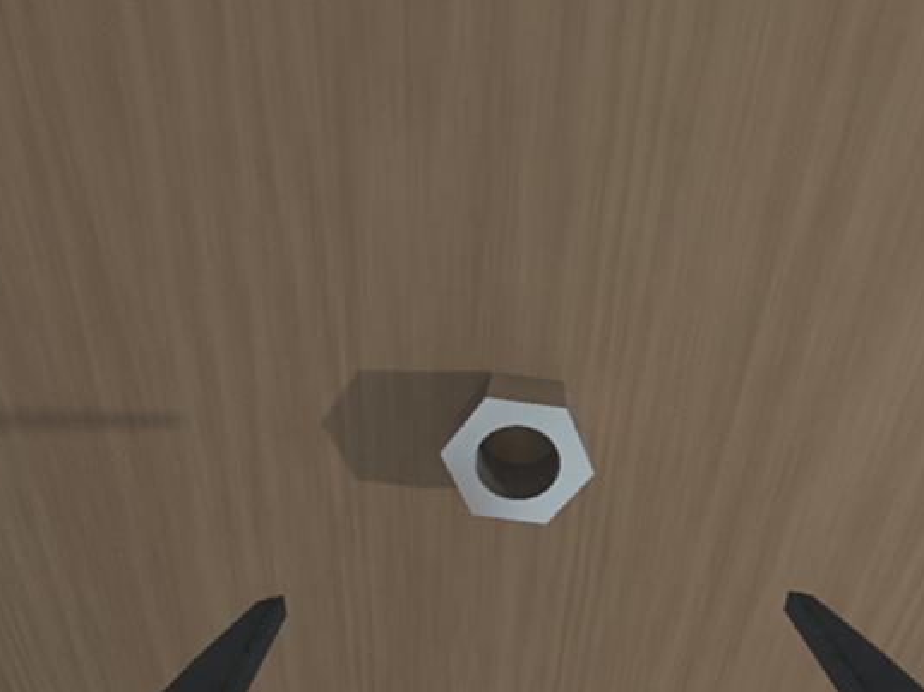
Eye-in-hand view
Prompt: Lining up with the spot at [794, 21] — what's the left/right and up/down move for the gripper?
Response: 6.4 centimetres to the right and 10.7 centimetres up

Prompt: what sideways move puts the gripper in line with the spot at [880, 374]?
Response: 10.7 centimetres to the right

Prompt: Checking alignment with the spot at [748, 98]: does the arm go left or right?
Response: Right

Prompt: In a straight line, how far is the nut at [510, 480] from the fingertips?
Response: 7.1 centimetres

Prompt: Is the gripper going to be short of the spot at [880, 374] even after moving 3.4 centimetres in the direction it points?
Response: Yes

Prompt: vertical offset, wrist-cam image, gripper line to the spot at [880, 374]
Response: 1.7 centimetres up

